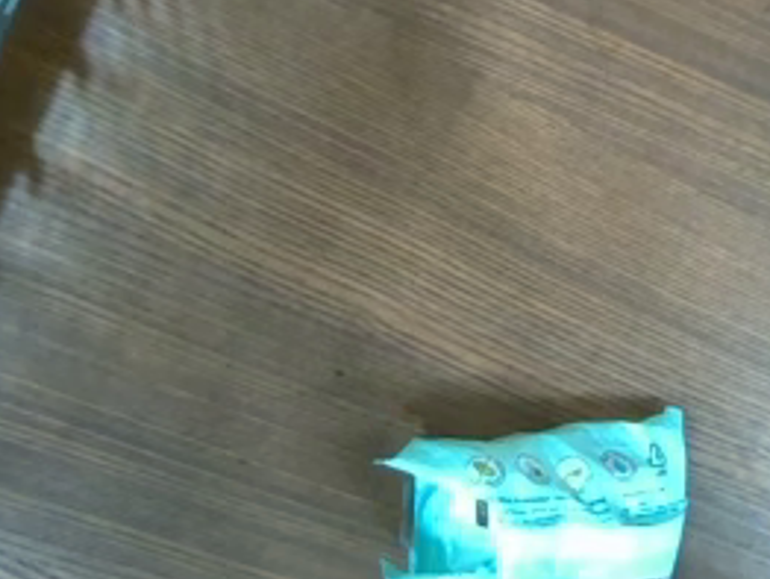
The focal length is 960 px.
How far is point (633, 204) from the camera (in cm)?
35.6
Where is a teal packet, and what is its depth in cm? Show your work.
Pixel: (542, 524)
Edges: (402, 527), (682, 519)
Span in pixels = √((682 - 402)² + (527 - 519)²) = 280 px
Actual span ≈ 9.8 cm
Depth = focal length · actual span / span in pixels = 960 · 9.8 / 280 = 33.6 cm
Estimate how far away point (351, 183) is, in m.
0.339
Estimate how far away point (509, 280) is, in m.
0.349
